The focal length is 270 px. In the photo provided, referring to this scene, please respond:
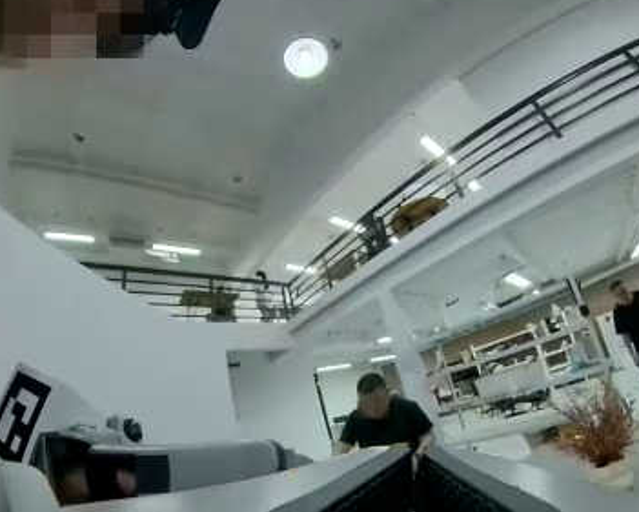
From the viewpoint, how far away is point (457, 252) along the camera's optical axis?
8.972 ft

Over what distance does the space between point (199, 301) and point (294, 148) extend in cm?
323.6

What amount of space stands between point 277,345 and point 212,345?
2012 mm

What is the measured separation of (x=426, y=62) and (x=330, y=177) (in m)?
2.446

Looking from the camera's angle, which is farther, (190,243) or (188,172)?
(190,243)

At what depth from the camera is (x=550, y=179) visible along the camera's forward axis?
1.966 m

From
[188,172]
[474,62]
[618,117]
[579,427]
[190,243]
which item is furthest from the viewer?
[190,243]

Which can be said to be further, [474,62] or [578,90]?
[474,62]

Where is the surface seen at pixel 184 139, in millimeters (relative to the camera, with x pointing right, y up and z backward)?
(-2506, 2122, -5143)

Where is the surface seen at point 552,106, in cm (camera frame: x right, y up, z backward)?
(232.6, 181.4, -220.4)

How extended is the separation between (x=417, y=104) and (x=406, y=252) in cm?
234.1

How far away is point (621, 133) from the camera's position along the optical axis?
4.769 ft

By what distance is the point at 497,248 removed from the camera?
10.796 feet

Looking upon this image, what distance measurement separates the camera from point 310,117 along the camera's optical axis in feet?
16.322

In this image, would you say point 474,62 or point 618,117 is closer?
point 618,117

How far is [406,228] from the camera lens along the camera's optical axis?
366.0cm

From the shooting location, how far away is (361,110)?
14.196 feet

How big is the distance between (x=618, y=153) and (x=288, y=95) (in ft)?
15.238

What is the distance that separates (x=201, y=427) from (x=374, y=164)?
5173 mm

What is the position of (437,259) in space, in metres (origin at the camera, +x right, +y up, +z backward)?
(1.270, -0.010, -2.833)

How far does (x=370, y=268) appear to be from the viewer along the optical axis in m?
3.529

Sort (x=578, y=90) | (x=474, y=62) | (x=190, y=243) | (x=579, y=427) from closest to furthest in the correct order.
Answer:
(x=579, y=427) → (x=578, y=90) → (x=474, y=62) → (x=190, y=243)

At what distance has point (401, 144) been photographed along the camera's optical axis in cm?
514.2
